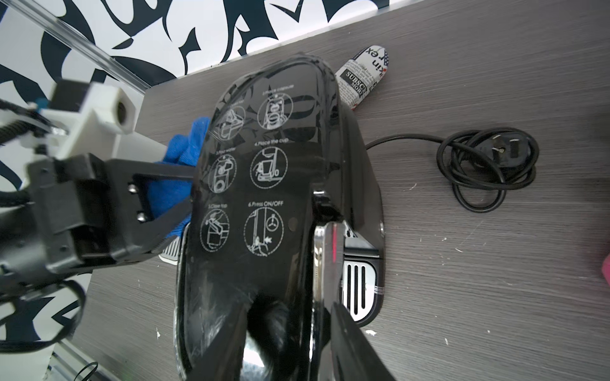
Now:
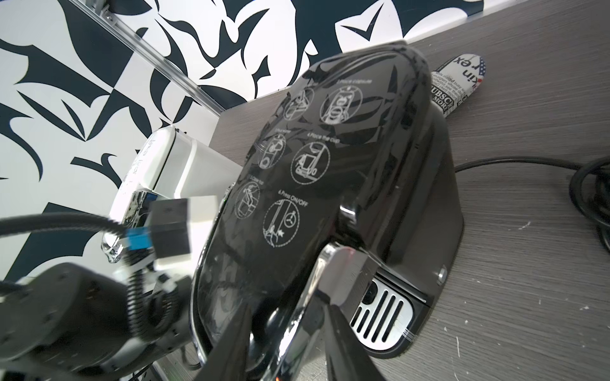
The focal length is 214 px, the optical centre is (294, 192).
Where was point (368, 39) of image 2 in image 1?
[297, 20]
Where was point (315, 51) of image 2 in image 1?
[246, 28]
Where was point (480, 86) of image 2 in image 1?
[385, 74]
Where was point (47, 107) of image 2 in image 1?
out of view
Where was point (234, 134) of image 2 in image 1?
[165, 115]
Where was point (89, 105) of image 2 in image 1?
out of view
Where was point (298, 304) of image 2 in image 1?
moved
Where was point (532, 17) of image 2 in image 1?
[420, 18]
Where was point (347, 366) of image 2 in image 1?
on the gripper
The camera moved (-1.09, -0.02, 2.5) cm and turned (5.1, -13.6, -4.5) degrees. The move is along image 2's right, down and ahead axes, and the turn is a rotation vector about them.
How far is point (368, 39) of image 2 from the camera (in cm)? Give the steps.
In image 1: (297, 20)
Lens distortion: small, but non-square pixels can throw off triangulation
Depth ≈ 45.2 cm
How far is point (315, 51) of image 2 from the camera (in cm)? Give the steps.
In image 1: (246, 28)
Lens distortion: small, but non-square pixels can throw off triangulation
Depth ≈ 52.1 cm
